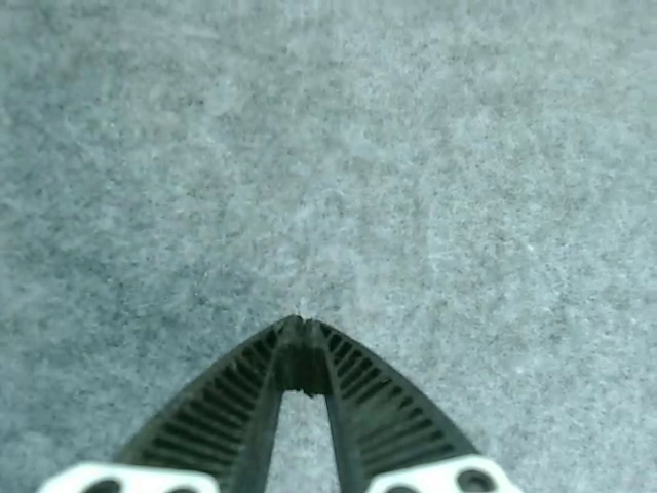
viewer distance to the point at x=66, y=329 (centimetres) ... 14.6
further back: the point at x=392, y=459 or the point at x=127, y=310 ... point at x=127, y=310
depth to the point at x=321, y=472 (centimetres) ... 14.5
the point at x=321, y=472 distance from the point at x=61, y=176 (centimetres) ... 13.0
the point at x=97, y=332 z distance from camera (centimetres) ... 14.6
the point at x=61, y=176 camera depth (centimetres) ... 15.8
